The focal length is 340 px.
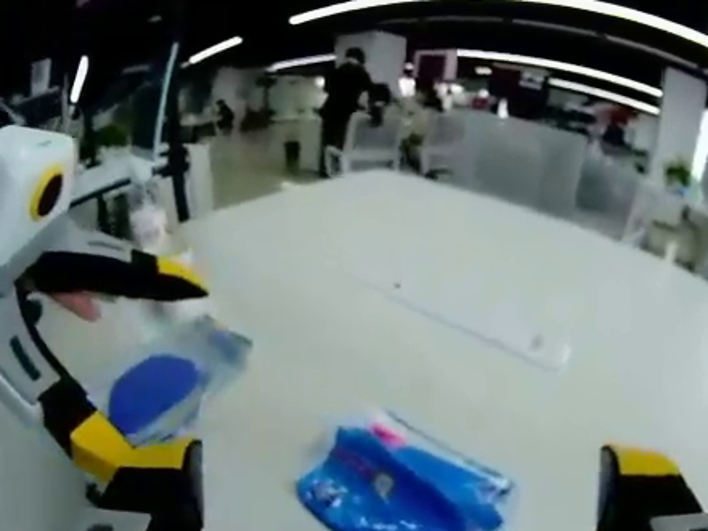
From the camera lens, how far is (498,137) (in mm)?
1061

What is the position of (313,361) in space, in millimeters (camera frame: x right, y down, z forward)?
(-41, 95, 328)

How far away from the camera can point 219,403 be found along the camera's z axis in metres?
0.274

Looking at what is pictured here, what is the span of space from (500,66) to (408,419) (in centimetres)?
350.2

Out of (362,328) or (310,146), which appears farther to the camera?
(310,146)

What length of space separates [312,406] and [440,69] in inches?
136.43

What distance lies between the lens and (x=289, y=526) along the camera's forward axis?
17.8 centimetres

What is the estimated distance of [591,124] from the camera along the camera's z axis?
391.2 centimetres

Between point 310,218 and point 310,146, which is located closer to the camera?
point 310,218

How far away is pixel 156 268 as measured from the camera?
0.678 ft

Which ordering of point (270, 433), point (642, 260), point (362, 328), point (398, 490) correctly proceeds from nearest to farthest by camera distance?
point (398, 490) < point (270, 433) < point (362, 328) < point (642, 260)

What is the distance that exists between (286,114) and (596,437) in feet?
17.889

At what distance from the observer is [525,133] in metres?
1.003

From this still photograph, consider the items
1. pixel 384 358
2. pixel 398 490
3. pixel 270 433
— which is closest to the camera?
pixel 398 490

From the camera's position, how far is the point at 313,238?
0.598 m

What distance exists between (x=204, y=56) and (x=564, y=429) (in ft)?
19.506

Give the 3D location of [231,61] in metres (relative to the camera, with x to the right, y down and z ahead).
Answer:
(-2.022, -3.263, 4.484)

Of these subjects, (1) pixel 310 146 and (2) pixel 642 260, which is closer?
(2) pixel 642 260

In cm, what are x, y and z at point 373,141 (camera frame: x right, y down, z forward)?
(13.3, -97.8, 256.4)

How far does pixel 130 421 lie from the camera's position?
23.4cm

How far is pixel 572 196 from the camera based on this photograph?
0.931 meters

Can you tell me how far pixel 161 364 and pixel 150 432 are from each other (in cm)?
8.0

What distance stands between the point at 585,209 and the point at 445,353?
1.662m
